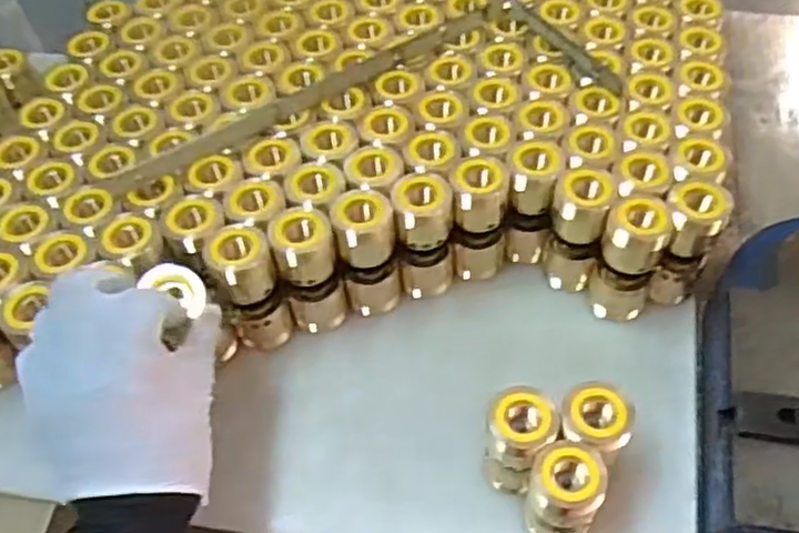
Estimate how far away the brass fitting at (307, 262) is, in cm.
50.5
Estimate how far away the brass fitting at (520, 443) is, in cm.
44.3
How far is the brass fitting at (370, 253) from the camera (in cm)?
51.3
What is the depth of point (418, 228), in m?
0.500
